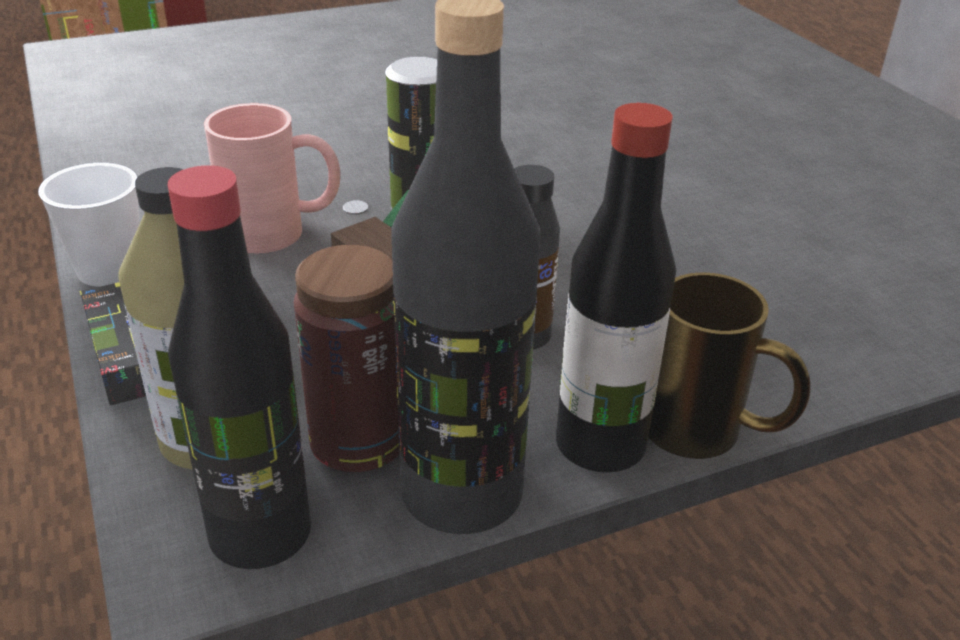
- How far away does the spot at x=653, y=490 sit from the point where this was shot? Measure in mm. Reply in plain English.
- The depth of the spot at x=653, y=490 is 608 mm.
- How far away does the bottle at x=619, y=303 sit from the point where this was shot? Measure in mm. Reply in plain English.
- In this image, the depth of the bottle at x=619, y=303 is roughly 541 mm.
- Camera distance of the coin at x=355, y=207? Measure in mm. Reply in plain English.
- Seen from the camera, the coin at x=355, y=207 lies at a depth of 878 mm.
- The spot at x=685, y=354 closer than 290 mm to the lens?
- no
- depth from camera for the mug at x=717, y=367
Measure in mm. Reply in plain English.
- The distance between the lens and the mug at x=717, y=367 is 585 mm.
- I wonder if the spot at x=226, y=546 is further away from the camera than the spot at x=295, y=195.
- no
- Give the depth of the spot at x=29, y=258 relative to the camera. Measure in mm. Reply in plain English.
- The spot at x=29, y=258 lies at roughly 2359 mm from the camera.
